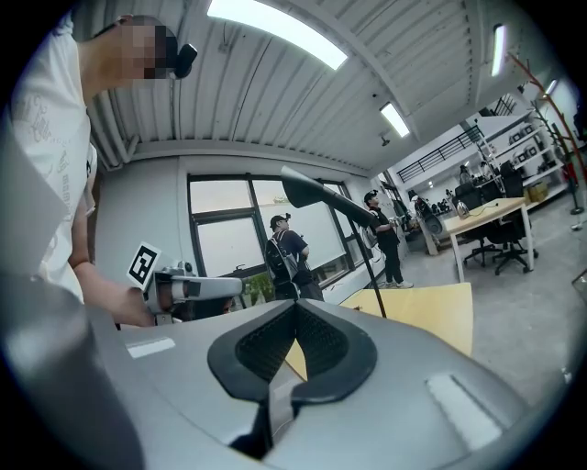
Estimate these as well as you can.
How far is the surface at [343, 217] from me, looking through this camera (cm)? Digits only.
311.6
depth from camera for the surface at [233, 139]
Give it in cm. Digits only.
169.1
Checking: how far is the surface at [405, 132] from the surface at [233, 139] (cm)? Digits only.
301.5
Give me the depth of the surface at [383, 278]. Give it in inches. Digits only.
97.1
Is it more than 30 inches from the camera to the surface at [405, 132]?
Yes
